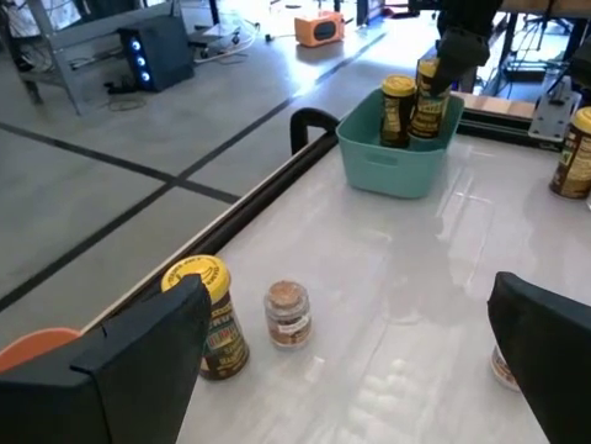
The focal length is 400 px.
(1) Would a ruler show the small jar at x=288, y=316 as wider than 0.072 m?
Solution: No.
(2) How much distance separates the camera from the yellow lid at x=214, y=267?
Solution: 0.307 m.
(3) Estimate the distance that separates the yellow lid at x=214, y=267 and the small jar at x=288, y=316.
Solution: 0.081 m.
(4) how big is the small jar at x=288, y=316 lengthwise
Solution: 0.062 m.
